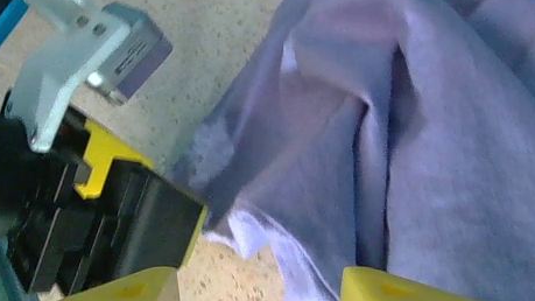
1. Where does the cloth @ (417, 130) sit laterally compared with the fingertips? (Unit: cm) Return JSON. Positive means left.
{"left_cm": -5.3}
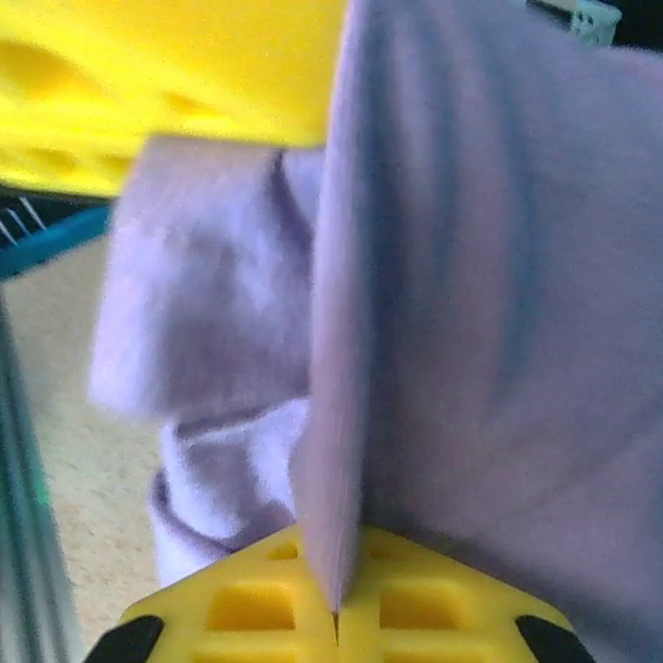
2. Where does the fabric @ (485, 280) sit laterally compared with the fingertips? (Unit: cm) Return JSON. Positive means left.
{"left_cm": -1.8}
